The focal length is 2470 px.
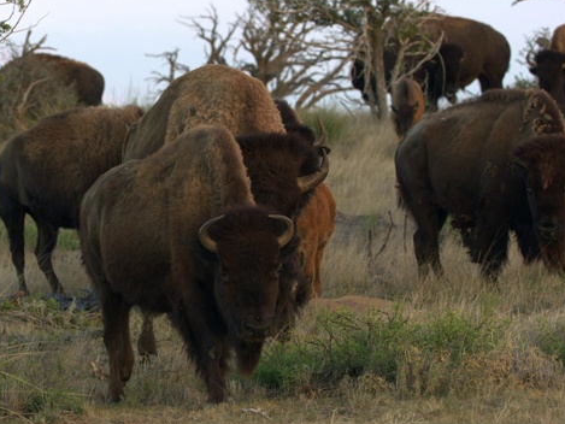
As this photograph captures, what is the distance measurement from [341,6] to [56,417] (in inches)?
1278

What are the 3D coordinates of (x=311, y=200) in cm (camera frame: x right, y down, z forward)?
(22, -9, 1855)

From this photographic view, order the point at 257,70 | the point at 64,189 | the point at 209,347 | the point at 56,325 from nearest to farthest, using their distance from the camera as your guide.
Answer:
the point at 209,347 → the point at 56,325 → the point at 64,189 → the point at 257,70

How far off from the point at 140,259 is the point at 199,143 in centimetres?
79

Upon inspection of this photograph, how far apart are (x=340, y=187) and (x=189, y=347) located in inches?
918

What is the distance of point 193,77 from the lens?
771 inches

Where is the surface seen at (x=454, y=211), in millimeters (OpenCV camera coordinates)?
(1661, -6, 23861)

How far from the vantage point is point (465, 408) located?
45.0 feet

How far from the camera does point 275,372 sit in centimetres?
1549

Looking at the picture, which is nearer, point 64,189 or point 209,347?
point 209,347

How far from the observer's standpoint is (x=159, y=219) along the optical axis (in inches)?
571

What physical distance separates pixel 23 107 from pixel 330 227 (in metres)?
29.0

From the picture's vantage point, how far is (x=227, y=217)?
13.2 m

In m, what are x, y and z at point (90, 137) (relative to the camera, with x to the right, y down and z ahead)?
(-2.12, -0.82, 27.36)

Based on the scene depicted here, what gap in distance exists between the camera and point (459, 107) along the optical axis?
81.2ft

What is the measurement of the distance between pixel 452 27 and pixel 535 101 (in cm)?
3211

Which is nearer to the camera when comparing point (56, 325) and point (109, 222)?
point (109, 222)

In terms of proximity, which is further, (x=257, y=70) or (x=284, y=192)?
(x=257, y=70)

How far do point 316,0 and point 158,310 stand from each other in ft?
103

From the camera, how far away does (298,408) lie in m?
14.1

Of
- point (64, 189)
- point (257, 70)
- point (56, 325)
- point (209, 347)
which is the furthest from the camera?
point (257, 70)

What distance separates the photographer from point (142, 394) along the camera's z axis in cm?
1525

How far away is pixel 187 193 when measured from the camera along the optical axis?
14.3 meters
